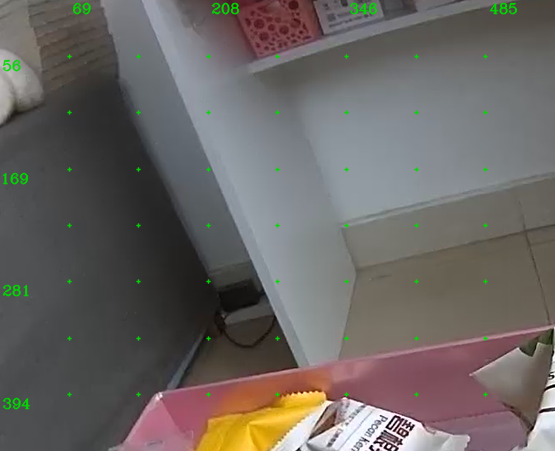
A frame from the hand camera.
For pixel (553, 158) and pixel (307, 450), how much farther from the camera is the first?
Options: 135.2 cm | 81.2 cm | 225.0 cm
81.2 cm
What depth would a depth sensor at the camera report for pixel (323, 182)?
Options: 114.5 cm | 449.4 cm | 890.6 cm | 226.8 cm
114.5 cm
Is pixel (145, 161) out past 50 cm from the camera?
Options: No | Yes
Yes
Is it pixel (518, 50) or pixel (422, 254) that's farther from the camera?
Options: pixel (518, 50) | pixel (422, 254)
pixel (422, 254)
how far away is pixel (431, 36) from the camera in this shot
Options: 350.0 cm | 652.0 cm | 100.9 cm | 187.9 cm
100.9 cm
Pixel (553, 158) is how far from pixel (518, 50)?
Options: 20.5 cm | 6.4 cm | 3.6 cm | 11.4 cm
20.5 cm
